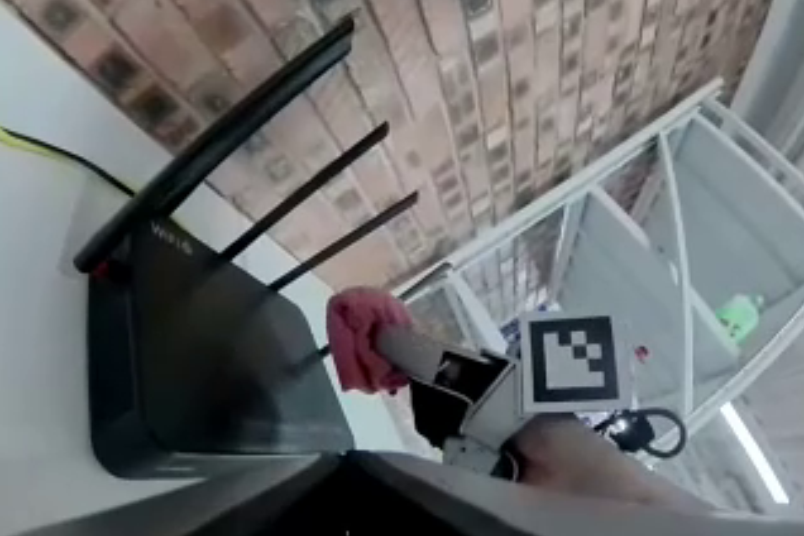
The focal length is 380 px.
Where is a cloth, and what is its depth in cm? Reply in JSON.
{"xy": [355, 335], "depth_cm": 31.1}
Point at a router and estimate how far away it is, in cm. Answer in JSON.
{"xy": [190, 367], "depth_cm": 20.9}
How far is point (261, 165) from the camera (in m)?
0.546
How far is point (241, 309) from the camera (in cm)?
31.1
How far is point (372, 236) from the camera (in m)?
0.800
